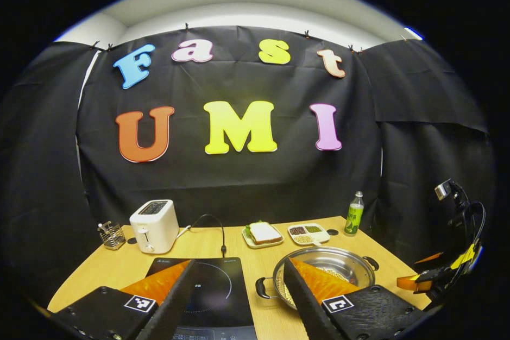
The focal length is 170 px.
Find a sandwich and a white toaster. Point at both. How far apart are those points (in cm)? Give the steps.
Sandwich: pixel (262, 232), depth ≈ 67.1 cm
White toaster: pixel (153, 219), depth ≈ 52.6 cm
Gap in the image plane ≈ 39.0 cm
Depth gap = 67.1 - 52.6 = 14.5 cm
Straight-line distance = sqrt(gap in the image plane^2 + depth gap^2) = sqrt(39.0^2 + 14.5^2) = 41.6 cm
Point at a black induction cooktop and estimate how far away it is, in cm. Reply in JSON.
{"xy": [211, 312], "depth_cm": 28.2}
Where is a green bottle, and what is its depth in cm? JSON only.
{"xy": [356, 206], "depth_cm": 57.4}
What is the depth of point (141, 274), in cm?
42.5
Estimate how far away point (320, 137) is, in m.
0.85
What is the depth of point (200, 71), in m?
0.72
